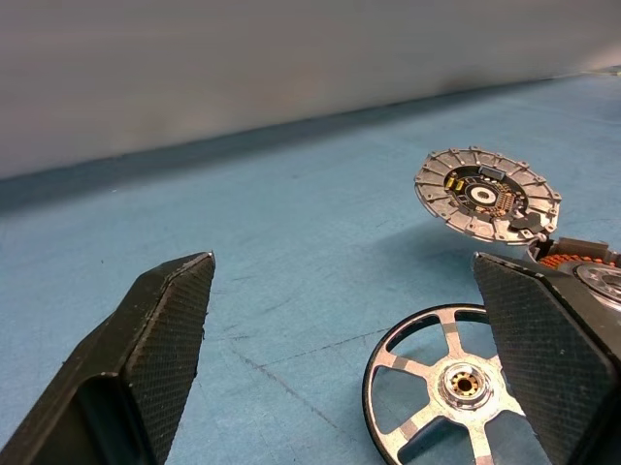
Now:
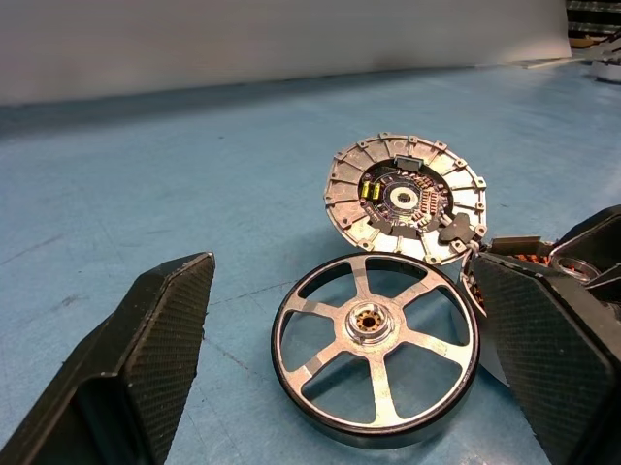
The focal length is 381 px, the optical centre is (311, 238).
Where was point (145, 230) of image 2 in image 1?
[230, 276]
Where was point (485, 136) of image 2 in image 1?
[572, 159]
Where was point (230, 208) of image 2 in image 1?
[308, 252]
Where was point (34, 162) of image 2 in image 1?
[132, 210]
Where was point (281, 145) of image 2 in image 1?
[354, 183]
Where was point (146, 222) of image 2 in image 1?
[231, 268]
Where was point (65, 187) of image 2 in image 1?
[158, 234]
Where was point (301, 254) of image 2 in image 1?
[382, 301]
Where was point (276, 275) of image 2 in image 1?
[358, 324]
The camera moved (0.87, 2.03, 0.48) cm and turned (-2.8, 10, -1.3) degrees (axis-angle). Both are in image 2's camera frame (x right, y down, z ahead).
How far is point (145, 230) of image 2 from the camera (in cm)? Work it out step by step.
Same point in image 1: (230, 276)
Lens distortion: small
Without the rotation = (230, 276) rotated by (2.8, -10, 1.3) degrees = (157, 256)
Parallax in y = 256 − 230 = 26 px
Pixels from centre = 256 − 238 = 18 px
Depth = (focal length × move down − pixels from centre × move ahead) / parallax = (381 × 2.03 − 18 × 0.48) / 26 = (773.43 − 8.64) / 26 = 764.79 / 26 = 29.4 cm
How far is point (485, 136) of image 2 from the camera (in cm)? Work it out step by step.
Same point in image 1: (572, 159)
Lens distortion: small
Without the rotation = (572, 159) rotated by (2.8, -10, 1.3) degrees = (488, 153)
Parallax in y = 153 − 136 = 17 px
Pixels from centre = 153 − 238 = -85 px
Depth = (focal length × move down − pixels from centre × move ahead) / parallax = (381 × 2.03 − (-85) × 0.48) / 17 = (773.43 − (-40.8)) / 17 = 814.23 / 17 = 47.9 cm
